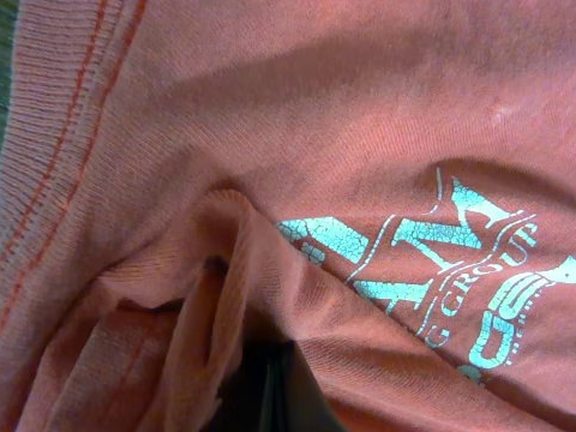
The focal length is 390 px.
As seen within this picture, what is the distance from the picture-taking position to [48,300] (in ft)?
0.27

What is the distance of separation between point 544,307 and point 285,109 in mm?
117

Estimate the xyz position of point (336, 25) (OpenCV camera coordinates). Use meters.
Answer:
(0.011, -0.045, 0.093)

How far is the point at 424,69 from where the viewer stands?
10.1 centimetres

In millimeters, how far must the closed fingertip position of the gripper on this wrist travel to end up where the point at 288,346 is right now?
13

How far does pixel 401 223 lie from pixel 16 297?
0.10m

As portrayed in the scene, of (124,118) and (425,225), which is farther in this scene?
(425,225)

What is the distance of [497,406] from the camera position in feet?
0.45

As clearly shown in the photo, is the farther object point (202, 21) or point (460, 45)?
point (460, 45)

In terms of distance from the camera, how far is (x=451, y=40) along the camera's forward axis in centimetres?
10.3

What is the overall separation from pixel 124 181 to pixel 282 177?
0.04 metres

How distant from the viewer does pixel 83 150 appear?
7.8 centimetres

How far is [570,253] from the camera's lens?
0.438ft

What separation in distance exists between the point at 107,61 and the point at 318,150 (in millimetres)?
50

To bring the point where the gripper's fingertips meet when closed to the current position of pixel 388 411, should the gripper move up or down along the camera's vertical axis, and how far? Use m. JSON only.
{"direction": "down", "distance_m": 0.027}

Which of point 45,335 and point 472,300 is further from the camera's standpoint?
point 472,300

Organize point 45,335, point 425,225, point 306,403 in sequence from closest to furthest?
point 306,403, point 45,335, point 425,225

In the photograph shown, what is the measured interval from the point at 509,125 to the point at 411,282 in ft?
0.18

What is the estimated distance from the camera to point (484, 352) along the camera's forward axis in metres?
0.13

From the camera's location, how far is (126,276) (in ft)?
0.29

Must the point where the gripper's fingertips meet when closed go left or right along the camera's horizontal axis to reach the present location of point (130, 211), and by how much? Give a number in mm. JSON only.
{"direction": "left", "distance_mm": 31}

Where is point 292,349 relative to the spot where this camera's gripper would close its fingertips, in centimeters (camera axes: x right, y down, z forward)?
(0.5, -0.6, -1.2)

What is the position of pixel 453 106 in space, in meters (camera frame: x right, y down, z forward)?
(0.044, -0.030, 0.106)

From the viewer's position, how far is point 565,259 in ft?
0.44

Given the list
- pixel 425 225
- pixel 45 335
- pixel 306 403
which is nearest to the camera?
pixel 306 403

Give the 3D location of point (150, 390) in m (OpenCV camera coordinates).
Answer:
(-0.032, 0.041, 0.089)

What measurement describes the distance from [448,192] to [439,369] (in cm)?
5.7
